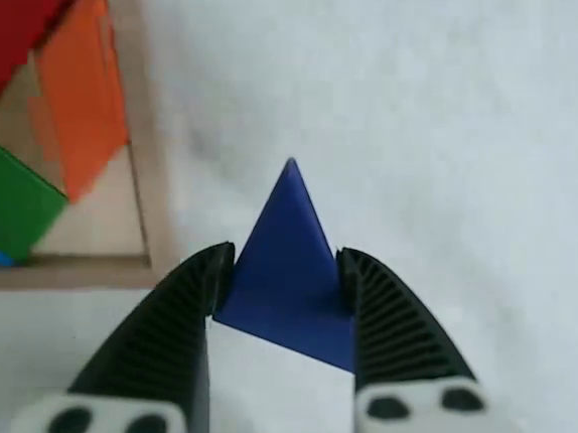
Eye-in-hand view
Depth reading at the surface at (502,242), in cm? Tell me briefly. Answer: Somewhere near 18.7 cm.
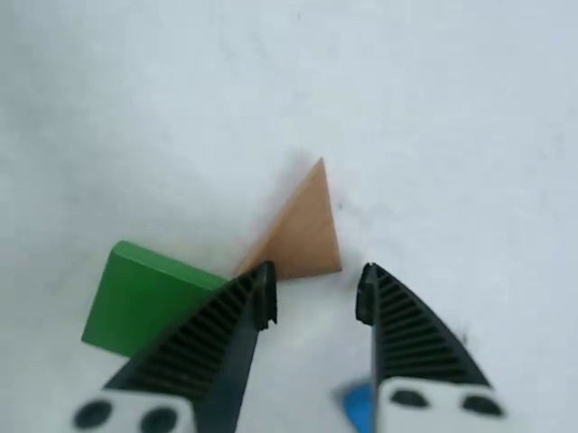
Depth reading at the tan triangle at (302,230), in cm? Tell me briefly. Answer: Somewhere near 13.5 cm.
